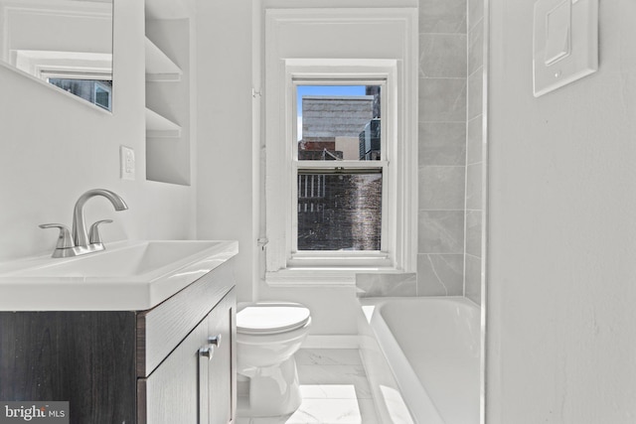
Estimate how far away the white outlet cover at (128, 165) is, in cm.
150.9
